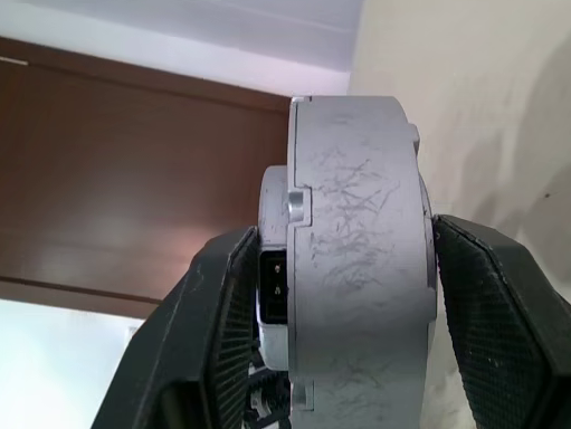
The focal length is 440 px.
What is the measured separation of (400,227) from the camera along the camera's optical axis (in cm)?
9.0

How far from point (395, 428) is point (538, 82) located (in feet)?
0.551

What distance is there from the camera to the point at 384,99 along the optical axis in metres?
0.115

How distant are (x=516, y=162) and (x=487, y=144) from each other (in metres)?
0.033

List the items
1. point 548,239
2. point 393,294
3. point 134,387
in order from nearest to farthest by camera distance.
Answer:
point 134,387 → point 393,294 → point 548,239

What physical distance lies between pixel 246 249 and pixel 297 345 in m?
0.022

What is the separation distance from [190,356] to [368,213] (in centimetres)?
4.6

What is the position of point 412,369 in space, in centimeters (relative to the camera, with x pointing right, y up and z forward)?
(2.7, -3.2, 9.2)

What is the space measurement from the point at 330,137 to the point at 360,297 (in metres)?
0.039

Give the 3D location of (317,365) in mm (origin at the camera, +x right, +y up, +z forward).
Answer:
(7, -31, 92)

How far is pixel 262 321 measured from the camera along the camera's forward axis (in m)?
0.095

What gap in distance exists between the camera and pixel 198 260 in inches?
3.20

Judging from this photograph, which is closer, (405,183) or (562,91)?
(405,183)

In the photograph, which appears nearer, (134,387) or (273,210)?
(134,387)

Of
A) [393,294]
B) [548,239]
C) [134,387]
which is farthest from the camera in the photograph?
[548,239]

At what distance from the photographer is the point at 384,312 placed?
0.088 metres

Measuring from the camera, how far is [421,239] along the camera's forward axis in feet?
0.292

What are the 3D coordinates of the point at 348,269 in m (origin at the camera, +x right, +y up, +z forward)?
(0.013, -0.011, 0.088)

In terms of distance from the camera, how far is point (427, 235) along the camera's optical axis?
0.090 m

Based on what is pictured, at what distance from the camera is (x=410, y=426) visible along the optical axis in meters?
0.100

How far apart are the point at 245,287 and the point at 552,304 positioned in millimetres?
52

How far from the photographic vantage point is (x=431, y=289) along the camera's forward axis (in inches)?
3.42

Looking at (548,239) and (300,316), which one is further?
(548,239)
